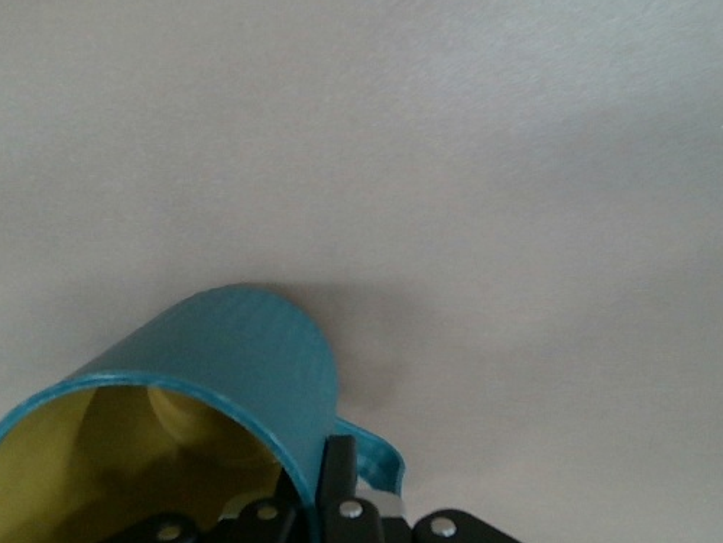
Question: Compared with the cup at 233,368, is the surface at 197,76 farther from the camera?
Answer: Yep

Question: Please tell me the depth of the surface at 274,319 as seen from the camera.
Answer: I'd say 183 millimetres.

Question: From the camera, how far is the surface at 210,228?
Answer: I'd say 205 millimetres.

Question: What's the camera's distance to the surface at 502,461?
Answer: Roughly 217 millimetres.

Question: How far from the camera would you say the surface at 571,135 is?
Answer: Roughly 196 millimetres from the viewpoint.

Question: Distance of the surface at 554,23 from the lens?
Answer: Looks like 190 millimetres.

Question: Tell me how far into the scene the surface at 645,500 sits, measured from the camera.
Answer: The surface at 645,500 sits about 218 millimetres away.

